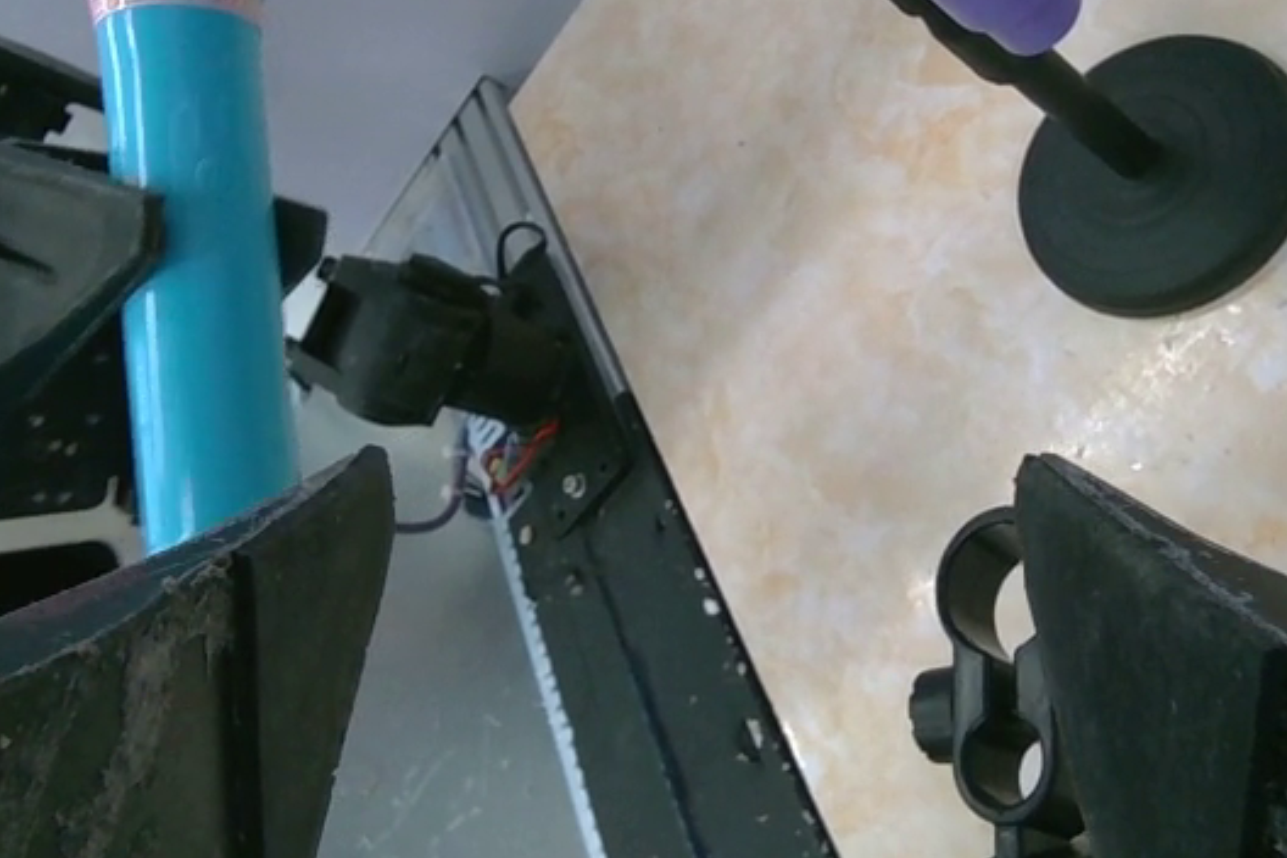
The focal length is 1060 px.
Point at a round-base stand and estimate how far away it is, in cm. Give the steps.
Location: (1151, 242)
Edges: (1067, 295), (1269, 60)
Apparent size = √((1269 − 1067)² + (295 − 60)²) = 310 px
Real size ≈ 10.9 cm
Distance from the camera = focal length × real size ÷ apparent size = 1060 × 10.9 ÷ 310 = 37.3 cm
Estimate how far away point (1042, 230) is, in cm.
41.8
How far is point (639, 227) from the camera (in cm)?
63.2
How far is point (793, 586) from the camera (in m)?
0.472
